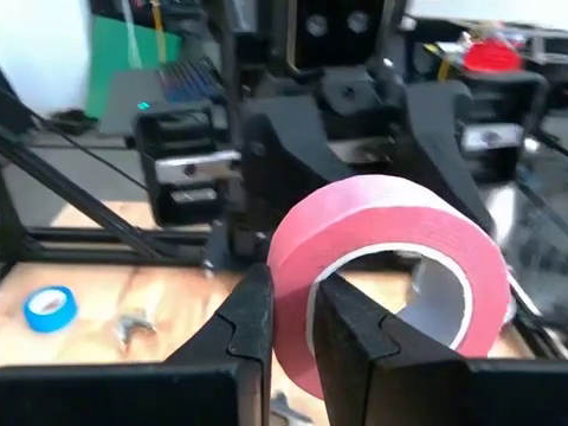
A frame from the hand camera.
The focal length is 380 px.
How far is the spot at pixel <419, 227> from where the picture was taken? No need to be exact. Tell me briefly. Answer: It's roughly 94 mm from the lens.
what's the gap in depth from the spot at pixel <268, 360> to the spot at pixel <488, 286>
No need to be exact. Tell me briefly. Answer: Close to 24 mm.
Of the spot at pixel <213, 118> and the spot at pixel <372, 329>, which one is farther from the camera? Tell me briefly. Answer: The spot at pixel <213, 118> is farther.
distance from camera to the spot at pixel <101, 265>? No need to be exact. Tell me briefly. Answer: The camera is 588 mm from the spot at pixel <101, 265>.
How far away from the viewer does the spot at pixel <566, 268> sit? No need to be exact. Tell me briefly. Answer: I'd estimate 1521 mm.
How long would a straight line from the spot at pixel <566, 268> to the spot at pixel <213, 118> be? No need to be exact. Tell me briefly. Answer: 1761 mm
